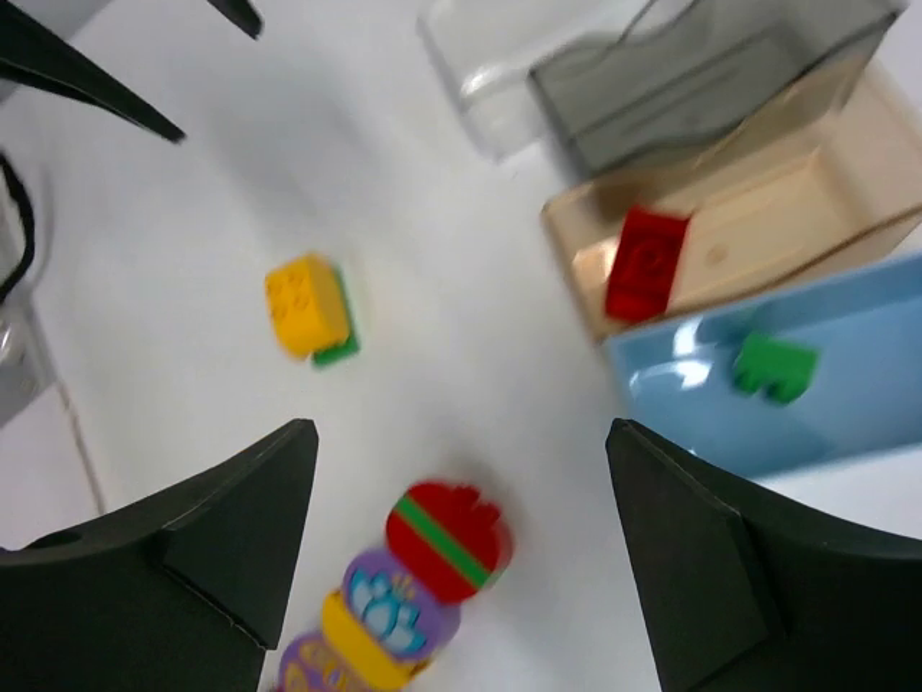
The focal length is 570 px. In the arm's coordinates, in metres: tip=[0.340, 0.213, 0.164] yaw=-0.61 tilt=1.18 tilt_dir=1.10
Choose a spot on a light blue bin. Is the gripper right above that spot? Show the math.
Light blue bin: pixel (859, 317)
Where the gripper would land: (564, 483)
Offset right in the image: about 0.154 m
Offset up in the image: about 0.076 m
Image right, in the arm's axes = (cos(yaw), sin(yaw)) = (cos(-0.61), sin(-0.61)) = (0.820, -0.573)
Image up, in the arm's axes = (-sin(yaw), cos(yaw)) = (0.573, 0.820)
Move = offset right * image right + offset up * image up = 0.154 * (0.820, -0.573) + 0.076 * (0.573, 0.820) = (0.170, -0.026) m
Goal = tip + move = (0.340, 0.213) + (0.170, -0.026) = (0.510, 0.187) m
Length of the move = sqrt(0.170^2 + (-0.026)^2) = 0.172 m
Lined up (within 0.02 m)? 0.172 >= 0.02, so no
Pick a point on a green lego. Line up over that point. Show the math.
Green lego: pixel (775, 366)
Where the gripper would land: (564, 483)
Offset right in the image: about 0.106 m
Offset up in the image: about 0.047 m
Image right, in the arm's axes = (cos(yaw), sin(yaw)) = (cos(-0.61), sin(-0.61)) = (0.820, -0.573)
Image up, in the arm's axes = (-sin(yaw), cos(yaw)) = (0.573, 0.820)
Move = offset right * image right + offset up * image up = 0.106 * (0.820, -0.573) + 0.047 * (0.573, 0.820) = (0.114, -0.022) m
Goal = tip + move = (0.340, 0.213) + (0.114, -0.022) = (0.454, 0.191) m
Length of the move = sqrt(0.114^2 + (-0.022)^2) = 0.116 m
Lined up to begin with (within 0.02 m)? 0.116 >= 0.02, so no
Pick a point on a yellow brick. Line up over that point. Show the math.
Yellow brick: pixel (303, 289)
Where the gripper would land: (564, 483)
Offset right in the image: about -0.144 m
Offset up in the image: about 0.115 m
Image right, in the arm's axes = (cos(yaw), sin(yaw)) = (cos(-0.61), sin(-0.61)) = (0.820, -0.573)
Image up, in the arm's axes = (-sin(yaw), cos(yaw)) = (0.573, 0.820)
Move = offset right * image right + offset up * image up = -0.144 * (0.820, -0.573) + 0.115 * (0.573, 0.820) = (-0.052, 0.177) m
Goal = tip + move = (0.340, 0.213) + (-0.052, 0.177) = (0.288, 0.390) m
Length of the move = sqrt((-0.052)^2 + 0.177^2) = 0.184 m
Lined up to begin with (within 0.02 m)? 0.184 >= 0.02, so no
